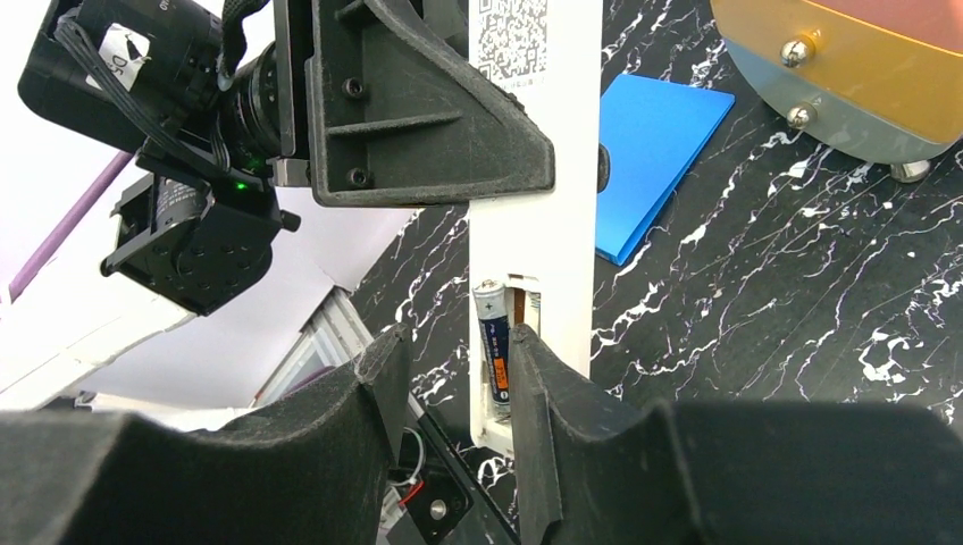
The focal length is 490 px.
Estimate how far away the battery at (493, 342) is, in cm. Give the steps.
Real size ≈ 4.2 cm
Opposite edges: (488, 281), (500, 410)
Size in the image = √((500 - 488)² + (410 - 281)²) = 130 px
Depth = focal length × real size / size in the image = 490 × 4.2 / 130 = 15.8 cm
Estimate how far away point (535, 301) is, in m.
0.143
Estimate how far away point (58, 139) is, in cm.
49.3
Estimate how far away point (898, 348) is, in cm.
37.5
